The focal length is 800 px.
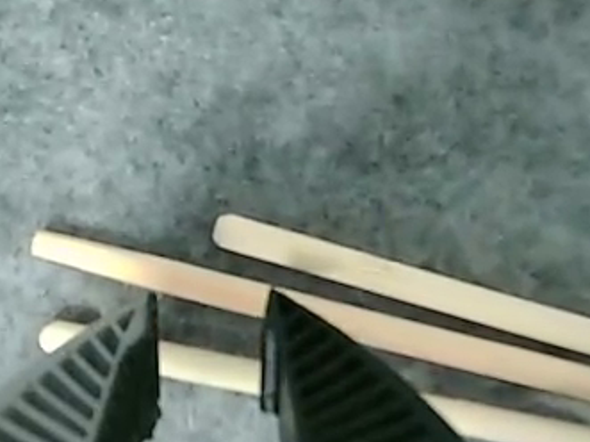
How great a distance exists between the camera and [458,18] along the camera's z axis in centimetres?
13.5

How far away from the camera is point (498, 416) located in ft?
0.459

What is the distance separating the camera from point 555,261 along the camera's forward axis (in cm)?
14.1

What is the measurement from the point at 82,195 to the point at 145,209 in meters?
0.011

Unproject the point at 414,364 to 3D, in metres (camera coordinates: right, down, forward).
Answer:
(0.020, 0.025, 0.142)

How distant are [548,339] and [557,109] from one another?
0.125 feet

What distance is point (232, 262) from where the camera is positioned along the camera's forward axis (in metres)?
0.138

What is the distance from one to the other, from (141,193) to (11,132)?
24 mm

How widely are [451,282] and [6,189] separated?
0.253ft

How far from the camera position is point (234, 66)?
0.133m

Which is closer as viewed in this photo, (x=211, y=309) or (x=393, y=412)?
(x=393, y=412)

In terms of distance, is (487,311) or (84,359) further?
(487,311)

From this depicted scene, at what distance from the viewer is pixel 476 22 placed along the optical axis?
0.443 ft

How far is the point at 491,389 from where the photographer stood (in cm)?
14.3

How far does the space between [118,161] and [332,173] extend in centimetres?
3.6

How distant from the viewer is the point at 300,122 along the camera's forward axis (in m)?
0.135

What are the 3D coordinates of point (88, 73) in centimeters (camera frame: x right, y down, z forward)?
(-3.5, -2.5, 13.2)

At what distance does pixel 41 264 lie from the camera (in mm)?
135

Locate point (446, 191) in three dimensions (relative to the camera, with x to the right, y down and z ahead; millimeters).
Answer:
(25, -5, 138)
